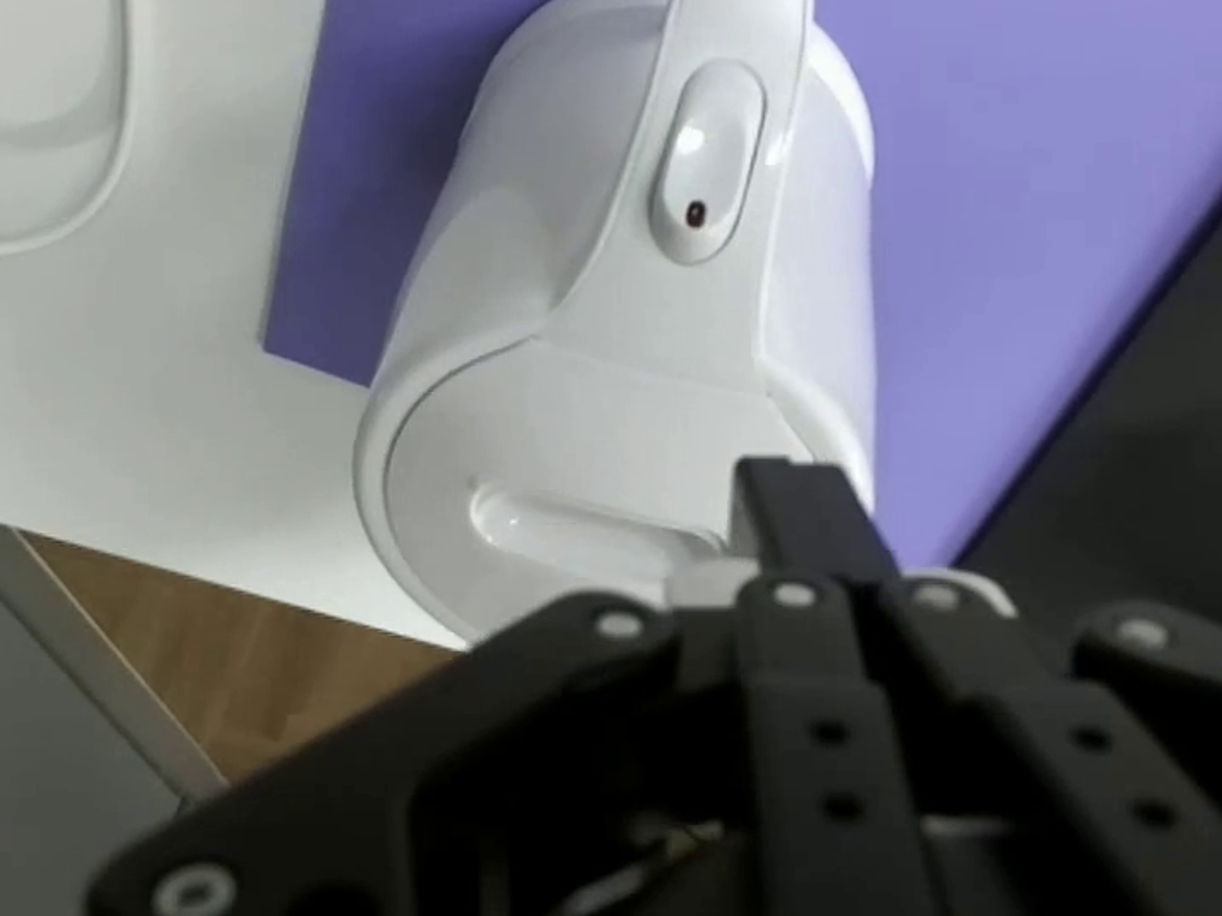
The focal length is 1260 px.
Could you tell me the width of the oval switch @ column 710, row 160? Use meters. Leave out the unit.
0.017
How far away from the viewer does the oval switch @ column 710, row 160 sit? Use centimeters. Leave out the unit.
24.3
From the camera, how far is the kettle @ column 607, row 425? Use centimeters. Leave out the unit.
27.3
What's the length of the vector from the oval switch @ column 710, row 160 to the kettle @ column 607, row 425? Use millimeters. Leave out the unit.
63
